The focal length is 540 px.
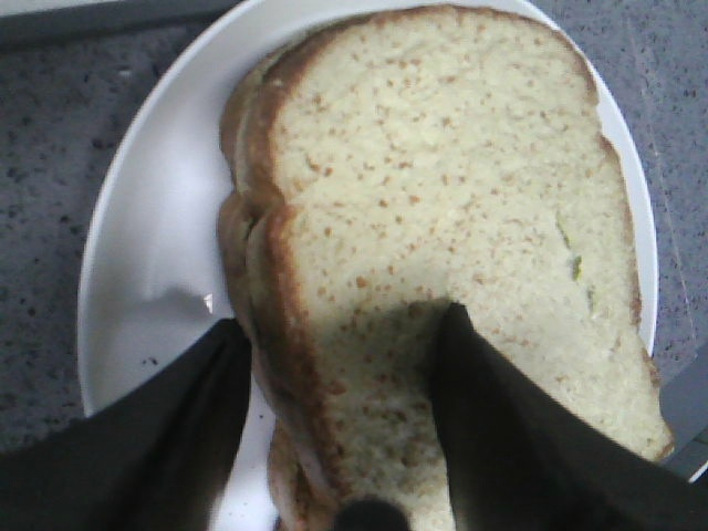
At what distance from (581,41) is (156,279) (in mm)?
173

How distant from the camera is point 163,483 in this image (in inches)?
2.93

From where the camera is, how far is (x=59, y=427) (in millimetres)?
123

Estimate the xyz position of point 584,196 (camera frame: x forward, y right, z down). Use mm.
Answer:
(147, 62, -12)

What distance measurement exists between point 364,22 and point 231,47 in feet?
0.101

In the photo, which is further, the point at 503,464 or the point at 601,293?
the point at 601,293

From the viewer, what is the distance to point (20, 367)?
119 mm

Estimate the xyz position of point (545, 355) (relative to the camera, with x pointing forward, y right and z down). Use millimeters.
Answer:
(142, 50, 30)

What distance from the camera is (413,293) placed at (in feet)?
0.399

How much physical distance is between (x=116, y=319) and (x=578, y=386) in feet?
0.387

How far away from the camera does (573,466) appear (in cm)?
7.0

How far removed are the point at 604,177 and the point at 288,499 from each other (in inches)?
4.62

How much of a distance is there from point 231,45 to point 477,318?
85 mm

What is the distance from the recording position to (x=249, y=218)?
0.119 meters

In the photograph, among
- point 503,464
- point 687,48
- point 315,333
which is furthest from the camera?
point 687,48

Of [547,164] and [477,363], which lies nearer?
[477,363]

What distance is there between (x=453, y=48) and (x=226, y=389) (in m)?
0.089

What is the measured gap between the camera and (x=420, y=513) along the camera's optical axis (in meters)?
0.126

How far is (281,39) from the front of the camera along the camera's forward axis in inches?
5.19

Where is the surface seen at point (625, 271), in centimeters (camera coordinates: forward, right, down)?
(15.5, 7.7, 0.9)

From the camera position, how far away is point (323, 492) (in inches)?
4.74

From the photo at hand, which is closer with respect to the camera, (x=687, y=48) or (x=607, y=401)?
(x=607, y=401)

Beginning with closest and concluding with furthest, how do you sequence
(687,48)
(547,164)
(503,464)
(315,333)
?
(503,464) → (315,333) → (547,164) → (687,48)
